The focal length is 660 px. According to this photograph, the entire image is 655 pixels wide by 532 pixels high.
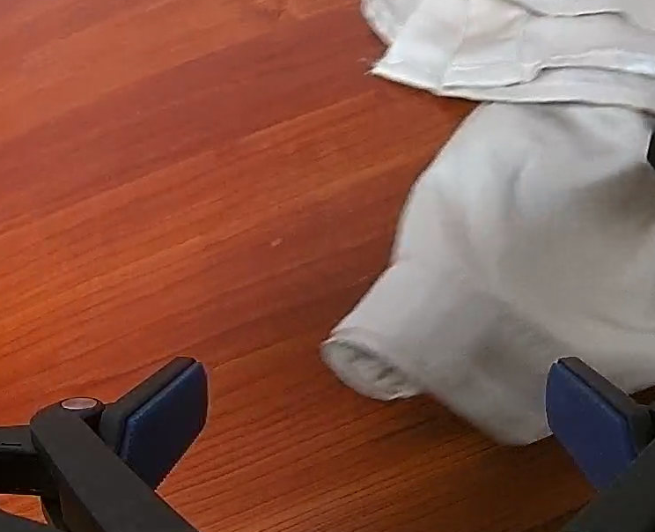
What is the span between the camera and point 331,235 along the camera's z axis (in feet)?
0.91

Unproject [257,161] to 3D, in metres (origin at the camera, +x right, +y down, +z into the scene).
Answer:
(-0.032, -0.047, 0.299)

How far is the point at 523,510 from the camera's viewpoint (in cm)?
21.9

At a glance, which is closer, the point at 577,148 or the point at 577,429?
the point at 577,429

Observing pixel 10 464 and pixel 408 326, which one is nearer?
pixel 10 464

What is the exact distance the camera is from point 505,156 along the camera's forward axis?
0.849 ft

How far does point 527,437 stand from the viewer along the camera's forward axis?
22.4cm

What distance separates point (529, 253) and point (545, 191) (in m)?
0.03

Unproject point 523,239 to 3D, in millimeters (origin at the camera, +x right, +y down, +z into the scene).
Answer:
(74, -10, 243)

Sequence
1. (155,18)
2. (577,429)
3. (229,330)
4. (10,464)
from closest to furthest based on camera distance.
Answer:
(10,464)
(577,429)
(229,330)
(155,18)

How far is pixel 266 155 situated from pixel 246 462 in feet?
0.45

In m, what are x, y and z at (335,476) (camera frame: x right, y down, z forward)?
(0.002, 0.077, 0.235)

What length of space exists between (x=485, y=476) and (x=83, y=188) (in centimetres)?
22.4

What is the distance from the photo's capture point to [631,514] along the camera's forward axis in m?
0.07

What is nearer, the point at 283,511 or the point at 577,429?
the point at 577,429

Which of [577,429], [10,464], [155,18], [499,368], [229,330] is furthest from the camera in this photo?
[155,18]

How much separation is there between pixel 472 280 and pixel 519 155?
2.38 inches

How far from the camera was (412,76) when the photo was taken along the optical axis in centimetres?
30.2

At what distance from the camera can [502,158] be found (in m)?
0.26

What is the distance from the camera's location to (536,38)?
292 mm

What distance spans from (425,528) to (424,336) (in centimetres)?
7.0

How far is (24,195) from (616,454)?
0.30m

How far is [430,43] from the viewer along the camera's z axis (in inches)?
12.03
